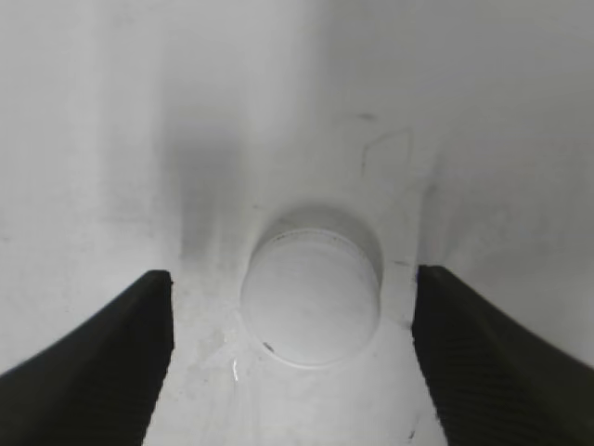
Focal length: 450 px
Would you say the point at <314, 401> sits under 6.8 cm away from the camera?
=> Nope
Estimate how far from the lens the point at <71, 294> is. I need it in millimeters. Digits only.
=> 142
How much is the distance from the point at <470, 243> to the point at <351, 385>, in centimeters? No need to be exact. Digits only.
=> 6
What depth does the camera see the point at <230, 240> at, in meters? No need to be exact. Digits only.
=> 0.13
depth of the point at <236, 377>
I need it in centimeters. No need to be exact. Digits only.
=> 14
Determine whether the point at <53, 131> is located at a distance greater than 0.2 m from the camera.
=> Nope
